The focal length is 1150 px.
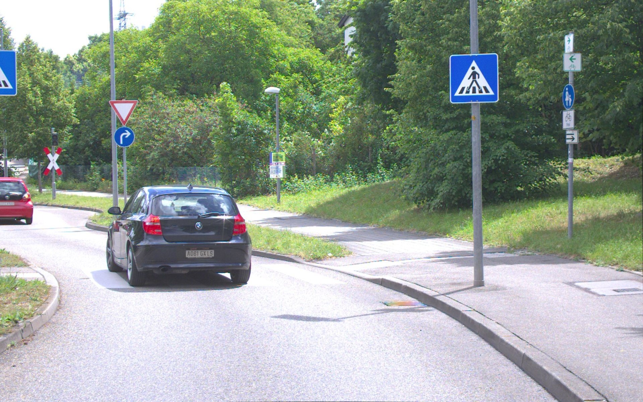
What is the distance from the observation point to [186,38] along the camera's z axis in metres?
58.3

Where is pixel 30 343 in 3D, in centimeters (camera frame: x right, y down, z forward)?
(-264, 133, 1049)

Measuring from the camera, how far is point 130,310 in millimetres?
13277

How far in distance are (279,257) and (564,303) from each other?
9969 millimetres

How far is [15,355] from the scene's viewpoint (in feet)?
32.0

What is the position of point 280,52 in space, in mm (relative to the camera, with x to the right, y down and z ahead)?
(-2058, -7571, 60686)

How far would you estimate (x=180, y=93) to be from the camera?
58.9 meters

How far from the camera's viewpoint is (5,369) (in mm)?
9060

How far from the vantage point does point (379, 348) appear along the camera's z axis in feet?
34.7

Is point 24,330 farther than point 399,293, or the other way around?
point 399,293

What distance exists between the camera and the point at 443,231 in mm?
24970

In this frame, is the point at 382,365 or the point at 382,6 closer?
the point at 382,365

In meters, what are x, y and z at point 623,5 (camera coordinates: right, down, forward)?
(5.27, -3.29, 19.88)

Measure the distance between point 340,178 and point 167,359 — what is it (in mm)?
34657

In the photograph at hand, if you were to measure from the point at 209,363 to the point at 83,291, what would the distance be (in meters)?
6.40

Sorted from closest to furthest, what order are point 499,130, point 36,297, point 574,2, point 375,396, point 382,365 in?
point 375,396, point 382,365, point 36,297, point 574,2, point 499,130

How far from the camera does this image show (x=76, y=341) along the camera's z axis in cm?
1061

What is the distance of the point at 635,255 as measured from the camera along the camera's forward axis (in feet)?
52.3

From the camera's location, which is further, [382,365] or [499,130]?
[499,130]

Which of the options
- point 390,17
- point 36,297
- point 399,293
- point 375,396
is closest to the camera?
point 375,396

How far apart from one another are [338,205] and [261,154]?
1033cm

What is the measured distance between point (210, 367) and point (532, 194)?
1830 centimetres

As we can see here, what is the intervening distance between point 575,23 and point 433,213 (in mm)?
7384
